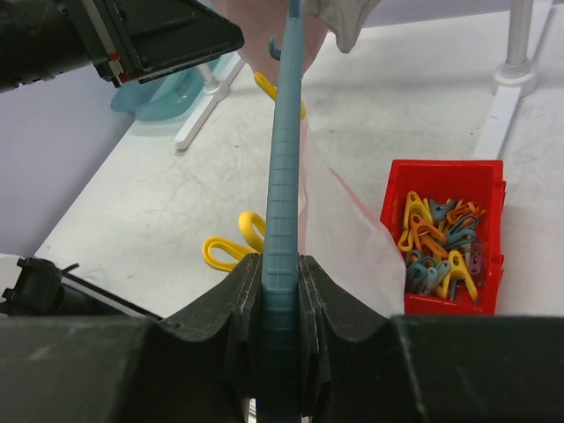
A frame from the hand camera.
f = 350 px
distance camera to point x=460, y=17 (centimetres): 64.6
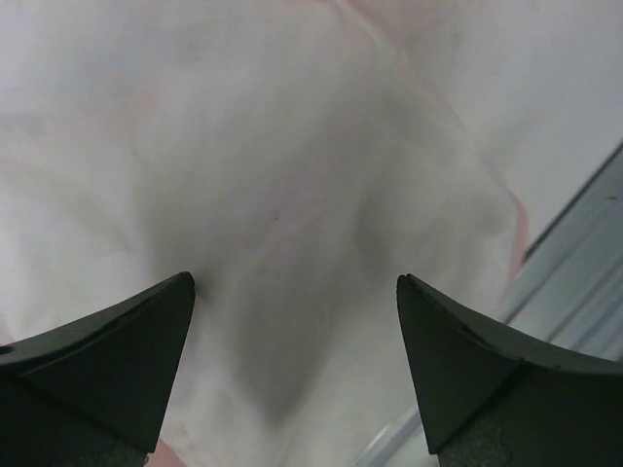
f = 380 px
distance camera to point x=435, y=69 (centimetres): 15.4
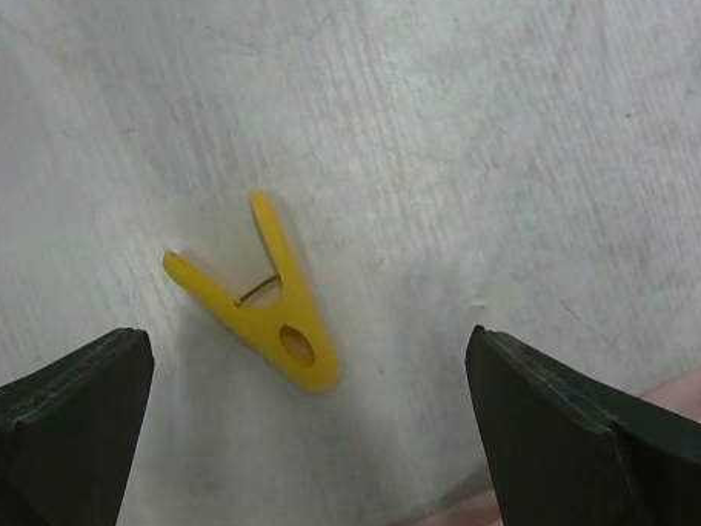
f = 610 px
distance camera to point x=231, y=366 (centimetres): 17.9
